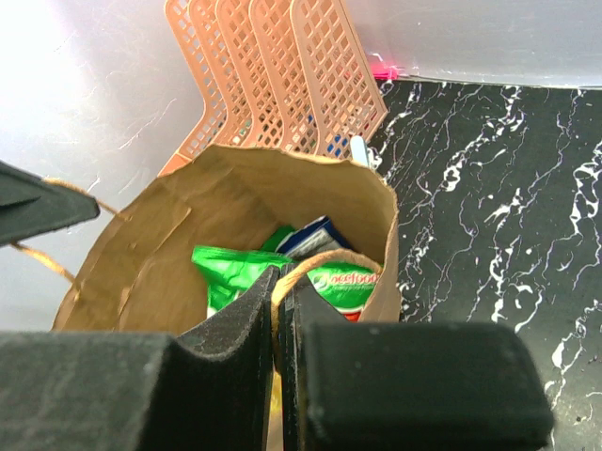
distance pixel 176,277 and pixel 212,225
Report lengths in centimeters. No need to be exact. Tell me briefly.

A straight line from pixel 176,277 to pixel 212,225 would be 6 cm long.

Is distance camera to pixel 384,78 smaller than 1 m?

Yes

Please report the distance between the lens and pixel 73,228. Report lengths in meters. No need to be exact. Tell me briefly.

The depth of pixel 73,228 is 0.73 m.

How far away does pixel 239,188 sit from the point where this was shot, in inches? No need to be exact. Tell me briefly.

Pixel 239,188 appears at a camera distance of 14 in.

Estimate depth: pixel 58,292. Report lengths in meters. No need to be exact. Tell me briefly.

Pixel 58,292 lies at roughly 0.75 m from the camera.

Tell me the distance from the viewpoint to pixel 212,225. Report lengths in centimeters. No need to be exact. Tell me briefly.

Pixel 212,225 lies at roughly 37 cm from the camera.

